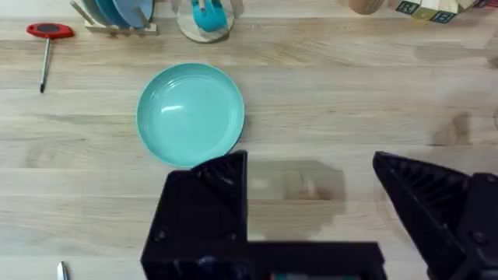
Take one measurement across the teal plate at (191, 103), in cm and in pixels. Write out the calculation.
Real span ≈ 17.7 cm
Edges: (138, 132), (240, 94)
Span in the image = √((240 - 138)² + (132 - 94)²) = 109 px
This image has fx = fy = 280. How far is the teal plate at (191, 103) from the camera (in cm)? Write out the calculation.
Distance = focal length × real span / span in the image = 280 × 17.7 / 109 = 45.5 cm
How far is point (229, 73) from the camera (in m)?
0.50
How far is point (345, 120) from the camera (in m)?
0.48
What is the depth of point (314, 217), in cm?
44.9
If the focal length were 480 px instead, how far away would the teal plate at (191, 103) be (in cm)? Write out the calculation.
Distance = focal length × real span / span in the image = 480 × 17.7 / 109 = 77.9 cm
